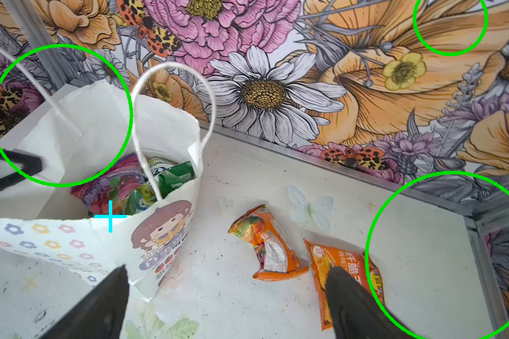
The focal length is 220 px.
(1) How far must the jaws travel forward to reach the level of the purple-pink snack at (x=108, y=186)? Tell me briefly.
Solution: Roughly 20.4cm.
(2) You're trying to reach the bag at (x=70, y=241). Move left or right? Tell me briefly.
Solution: I'm going with left.
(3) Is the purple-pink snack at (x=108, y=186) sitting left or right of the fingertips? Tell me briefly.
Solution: For the purple-pink snack at (x=108, y=186), it's left.
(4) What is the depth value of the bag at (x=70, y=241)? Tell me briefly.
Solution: 21.1cm or so.
